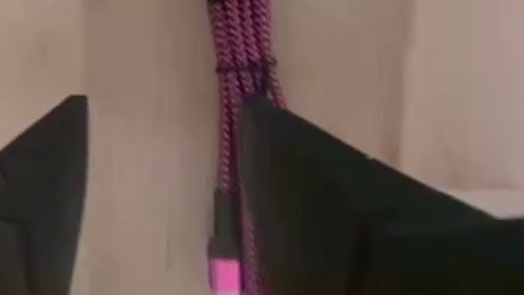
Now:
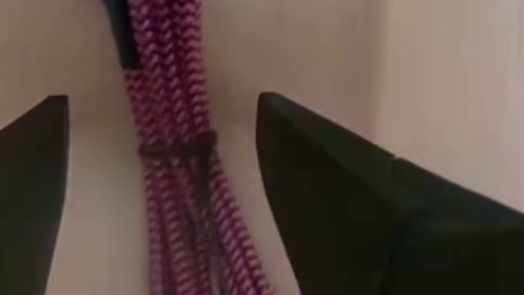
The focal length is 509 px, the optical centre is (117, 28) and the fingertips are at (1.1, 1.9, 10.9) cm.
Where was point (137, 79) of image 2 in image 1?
[219, 10]
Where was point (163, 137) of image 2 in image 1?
[236, 56]
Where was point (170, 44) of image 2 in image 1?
out of view
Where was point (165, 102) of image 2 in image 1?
[239, 28]
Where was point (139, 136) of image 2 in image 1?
[217, 56]
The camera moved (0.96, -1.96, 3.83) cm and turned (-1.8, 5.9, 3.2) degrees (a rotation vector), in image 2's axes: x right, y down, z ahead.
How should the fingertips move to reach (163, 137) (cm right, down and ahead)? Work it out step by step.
Match in image 1: (236, 56)
Lens distortion: small
Corrected for the turn = (236, 56) rotated by (1.8, -5.9, -3.2) degrees = (183, 35)
Parallax in y = 35 - 137 = -102 px
Pixels from centre = 35 - 28 = 7 px
Depth = (focal length * move down - pixels from centre * move ahead) / parallax = (509 * (-1.96) - 7 * 3.83) / (-102) = (-997.64 - 26.81) / (-102) = -1024.45 / (-102) = 10.0 cm
Right of the camera = (x - centre x) * depth / focal length = (163 - 117) * 10.0 / 509 = 0.9 cm
Down from the camera = (y - centre y) * depth / focal length = (137 - 28) * 10.0 / 509 = 2.1 cm
Offset = (right, down, depth) - fingertips = (0.9, 2.1, 10.0) - (1.1, 1.9, 10.9) = (-0.2, 0.2, -0.9) cm
Would the fingertips close on that exact spot? yes
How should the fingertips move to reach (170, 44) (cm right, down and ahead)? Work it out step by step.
Match in image 1: out of view, so can't triangulate
Depth: about 10.4 cm
Right of the camera = (x - centre x) * depth / focal length = (170 - 117) * 10.4 / 509 = 1.1 cm
Down from the camera = (y - centre y) * depth / focal length = (44 - 28) * 10.4 / 509 = 0.3 cm
Offset = (right, down, depth) - fingertips = (1.1, 0.3, 10.4) - (1.1, 1.9, 10.9) = (0.0, -1.6, -0.5) cm
Would the fingertips close on that exact spot? maybe
